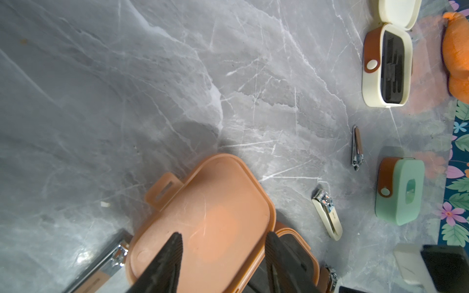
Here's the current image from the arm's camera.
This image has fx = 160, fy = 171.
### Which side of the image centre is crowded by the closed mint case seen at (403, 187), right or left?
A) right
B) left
A

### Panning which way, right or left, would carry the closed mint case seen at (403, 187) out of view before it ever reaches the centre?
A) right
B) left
B

